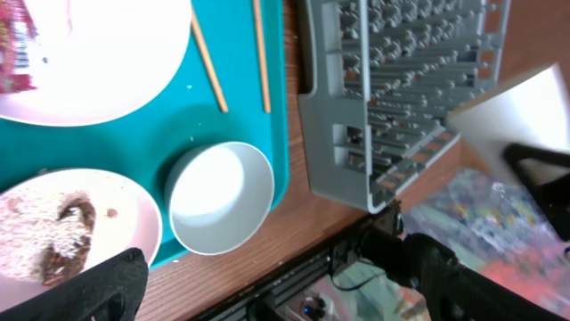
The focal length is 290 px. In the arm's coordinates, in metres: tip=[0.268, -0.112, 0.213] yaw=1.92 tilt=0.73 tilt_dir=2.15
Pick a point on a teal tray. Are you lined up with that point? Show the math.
Teal tray: pixel (134, 146)
Where the gripper would land if lowered straight down: (119, 141)
Error right in the image ≈ 0.011 m
Error up in the image ≈ -0.007 m
Image right, in the arm's axes = (cos(yaw), sin(yaw)) = (cos(1.92), sin(1.92)) = (-0.342, 0.940)
Image up, in the arm's axes = (-sin(yaw), cos(yaw)) = (-0.940, -0.342)
Move = error right × image right + error up × image up = 0.011 × (-0.342, 0.940) + (-0.007) × (-0.940, -0.342) = (0.003, 0.013) m
Goal = tip + move = (0.268, -0.112) + (0.003, 0.013) = (0.271, -0.099) m
Length of the move = √(0.003² + 0.013²) = 0.013 m
Lined up (within 0.02 m)? 0.013 < 0.02, so yes
